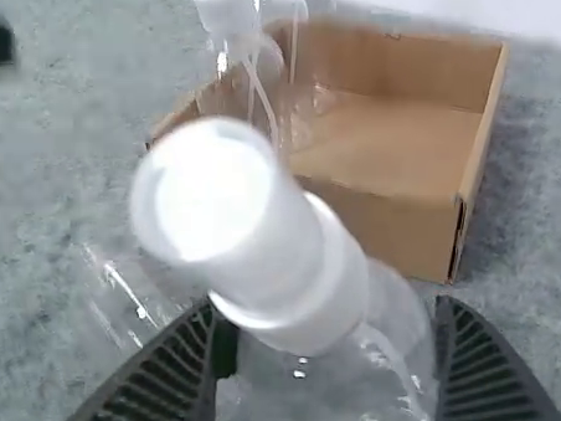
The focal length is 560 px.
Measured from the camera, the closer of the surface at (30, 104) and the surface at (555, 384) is the surface at (555, 384).
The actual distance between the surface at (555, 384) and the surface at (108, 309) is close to 19.0 cm.
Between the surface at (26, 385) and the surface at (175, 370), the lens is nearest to the surface at (175, 370).
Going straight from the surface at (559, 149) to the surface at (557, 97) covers 5.9 cm.
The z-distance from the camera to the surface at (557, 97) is 35.2 cm.
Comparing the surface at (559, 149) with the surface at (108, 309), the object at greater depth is the surface at (559, 149).
